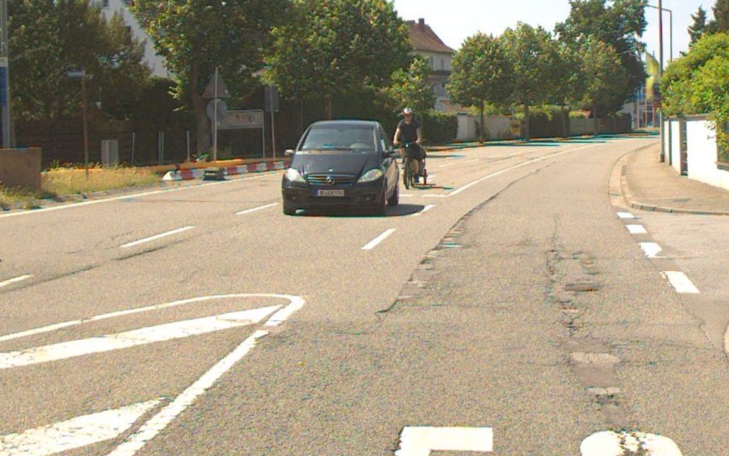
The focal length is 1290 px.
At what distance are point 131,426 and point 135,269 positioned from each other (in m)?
7.55

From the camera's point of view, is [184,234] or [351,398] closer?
[351,398]

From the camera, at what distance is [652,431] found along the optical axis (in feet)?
21.9

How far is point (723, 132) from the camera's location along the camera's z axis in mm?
26610

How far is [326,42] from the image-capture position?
6156cm

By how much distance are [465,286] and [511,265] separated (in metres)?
1.97

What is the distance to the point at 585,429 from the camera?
6.84 metres

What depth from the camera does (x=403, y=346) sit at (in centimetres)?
935

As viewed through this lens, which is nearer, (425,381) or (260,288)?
(425,381)

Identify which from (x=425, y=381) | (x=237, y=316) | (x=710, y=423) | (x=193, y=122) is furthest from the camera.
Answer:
(x=193, y=122)

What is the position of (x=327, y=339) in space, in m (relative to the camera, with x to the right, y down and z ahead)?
(-0.26, 0.77, 9.63)

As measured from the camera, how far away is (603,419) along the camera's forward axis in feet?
23.1

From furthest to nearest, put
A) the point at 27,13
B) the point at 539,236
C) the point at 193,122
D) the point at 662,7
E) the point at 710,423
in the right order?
the point at 193,122, the point at 662,7, the point at 27,13, the point at 539,236, the point at 710,423

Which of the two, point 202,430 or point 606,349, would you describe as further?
point 606,349

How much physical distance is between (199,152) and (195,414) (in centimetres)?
4658

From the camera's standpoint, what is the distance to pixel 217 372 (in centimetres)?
844

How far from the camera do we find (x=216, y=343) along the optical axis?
949 cm

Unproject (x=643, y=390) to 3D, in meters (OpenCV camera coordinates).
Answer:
(1.67, 0.93, 7.67)

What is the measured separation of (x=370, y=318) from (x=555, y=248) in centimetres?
571

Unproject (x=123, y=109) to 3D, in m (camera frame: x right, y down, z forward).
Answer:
(-9.98, -4.72, 54.70)

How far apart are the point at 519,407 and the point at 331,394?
1.12 metres

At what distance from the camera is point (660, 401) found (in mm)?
7353

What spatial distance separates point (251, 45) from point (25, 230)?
114 feet
